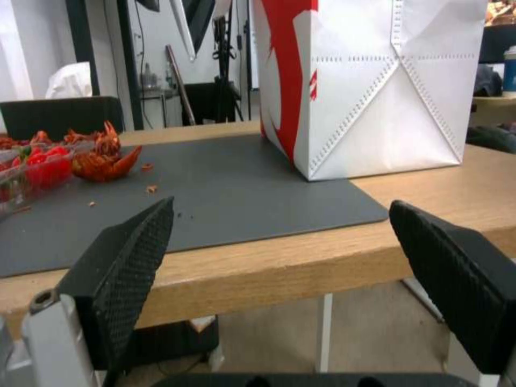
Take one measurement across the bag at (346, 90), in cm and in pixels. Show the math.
Actual span ≈ 26.5 cm
Edges: (259, 90), (472, 90)
Span in the image = 472 − 259 = 213 px
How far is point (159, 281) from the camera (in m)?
0.16
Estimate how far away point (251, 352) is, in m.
1.12
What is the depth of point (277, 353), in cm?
111.4
